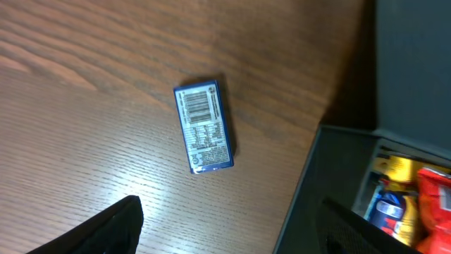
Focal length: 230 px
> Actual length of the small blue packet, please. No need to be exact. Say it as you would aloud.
Eight centimetres.
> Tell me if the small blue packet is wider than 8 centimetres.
No.
